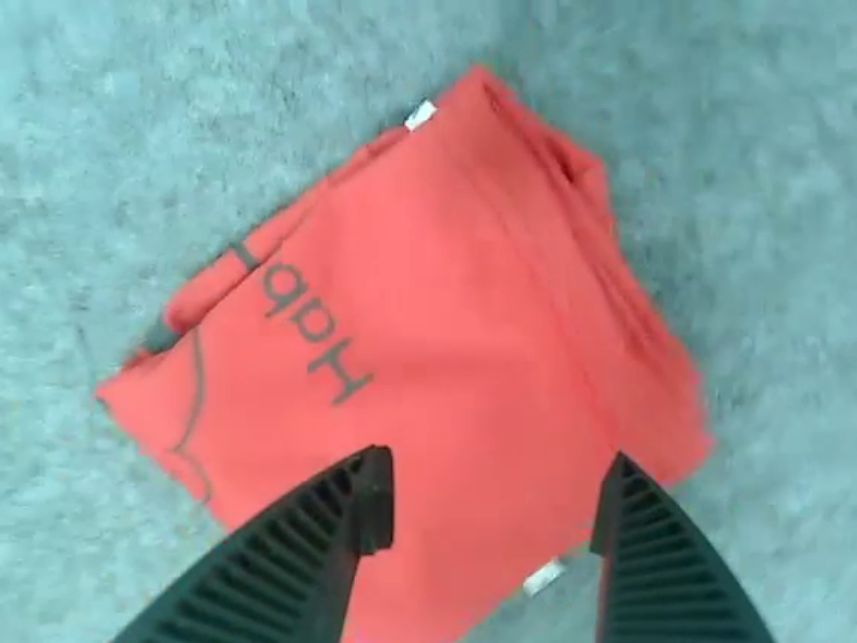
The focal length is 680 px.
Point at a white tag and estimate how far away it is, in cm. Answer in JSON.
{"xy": [545, 574], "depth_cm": 25.2}
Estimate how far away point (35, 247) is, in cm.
23.6
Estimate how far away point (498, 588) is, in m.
0.245
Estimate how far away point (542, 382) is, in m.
0.225
